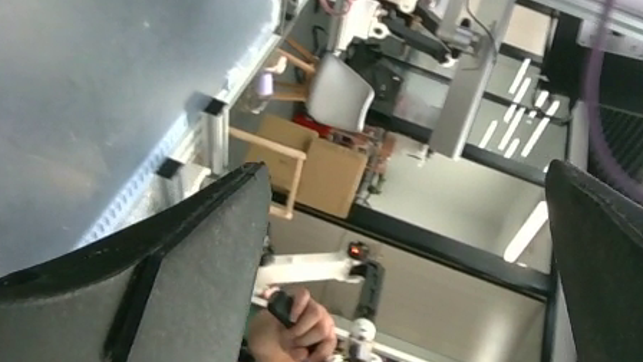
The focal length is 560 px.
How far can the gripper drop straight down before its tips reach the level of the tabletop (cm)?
Around 30.0 centimetres.
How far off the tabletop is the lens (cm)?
Around 29.9 centimetres.
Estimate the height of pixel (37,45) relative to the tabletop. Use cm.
Around 0.0 centimetres.
